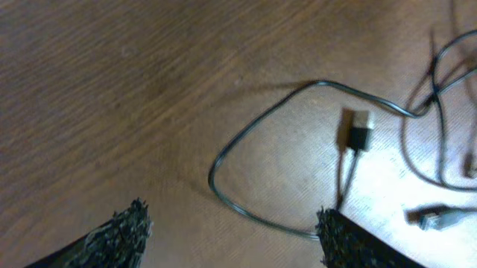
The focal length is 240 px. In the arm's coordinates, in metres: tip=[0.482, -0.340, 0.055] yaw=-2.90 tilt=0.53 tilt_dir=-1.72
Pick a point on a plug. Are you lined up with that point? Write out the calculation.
Plug: at (363, 117)
Spot straight below the gripper: (217, 190)
Error right in the picture ≈ 0.107 m
Error up in the picture ≈ 0.049 m
Picture right, in the arm's axes = (cos(yaw), sin(yaw)) = (cos(-2.90), sin(-2.90)) = (-0.971, -0.239)
Picture up, in the arm's axes = (-sin(yaw), cos(yaw)) = (0.239, -0.971)
Move = error right × picture right + error up × picture up = 0.107 × (-0.971, -0.239) + 0.049 × (0.239, -0.971) = (-0.092, -0.073) m
New position = tip + move = (0.482, -0.340) + (-0.092, -0.073) = (0.390, -0.413) m
Length of the move = √((-0.092)² + (-0.073)²) = 0.117 m
Lined up (within 0.02 m)? 0.117 ≥ 0.02, so no
